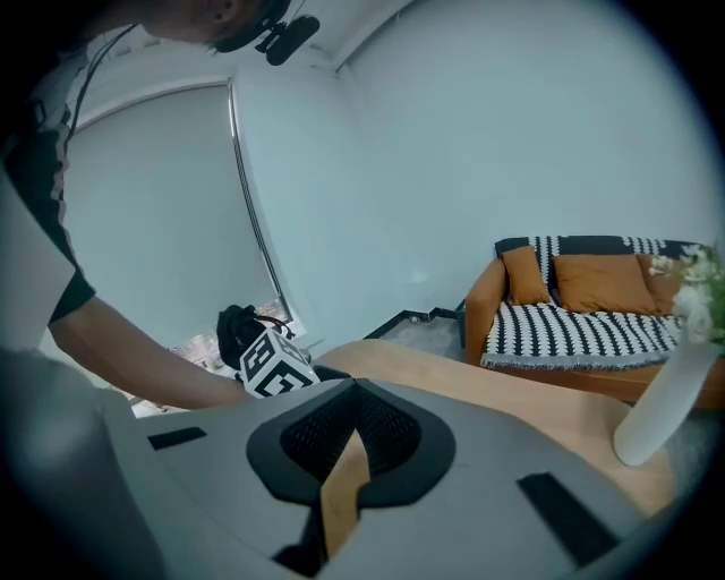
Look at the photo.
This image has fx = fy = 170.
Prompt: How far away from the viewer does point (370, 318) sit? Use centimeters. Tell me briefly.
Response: Close to 141.2 centimeters.

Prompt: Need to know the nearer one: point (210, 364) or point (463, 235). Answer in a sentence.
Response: It's point (210, 364).

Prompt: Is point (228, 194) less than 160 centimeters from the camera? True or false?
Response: True.

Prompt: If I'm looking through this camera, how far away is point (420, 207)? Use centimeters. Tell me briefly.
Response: Somewhere near 120.1 centimeters.

